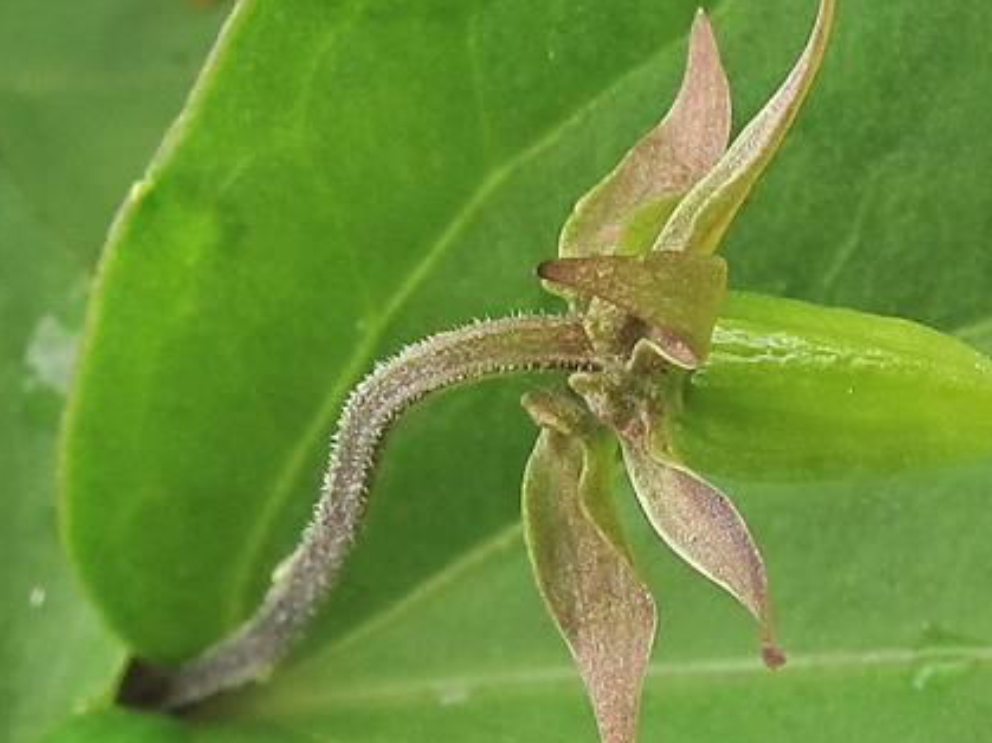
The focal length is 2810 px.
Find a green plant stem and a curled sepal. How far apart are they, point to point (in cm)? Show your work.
Green plant stem: pixel (356, 486), depth ≈ 6.3 cm
Curled sepal: pixel (588, 566), depth ≈ 6.0 cm
Difference in the image plane ≈ 0.6 cm
Depth difference = 6.3 - 6.0 = 0.3 cm
Distance = √(difference in the image plane² + depth difference²) = √(0.6² + 0.3²) = 0.7 cm
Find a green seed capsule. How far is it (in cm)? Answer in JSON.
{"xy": [841, 396], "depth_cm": 5.8}
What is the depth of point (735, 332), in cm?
5.8
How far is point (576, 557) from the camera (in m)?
0.060
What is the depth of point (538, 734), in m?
0.073
